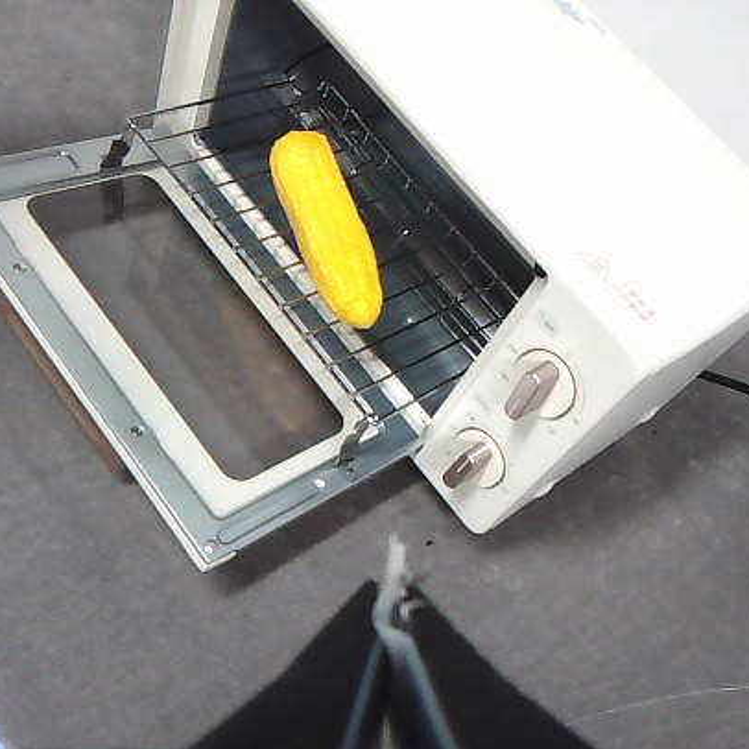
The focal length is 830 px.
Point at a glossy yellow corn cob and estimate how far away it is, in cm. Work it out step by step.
Pixel: (309, 179)
Opposite edges: (287, 135), (369, 325)
Size in the image = √((369 - 287)² + (325 - 135)²) = 207 px
Physical size ≈ 12.6 cm
Distance from the camera = focal length · physical size / size in the image = 830 · 12.6 / 207 = 50.5 cm
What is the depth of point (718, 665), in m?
0.56
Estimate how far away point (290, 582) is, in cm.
47.5
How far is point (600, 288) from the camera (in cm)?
39.1
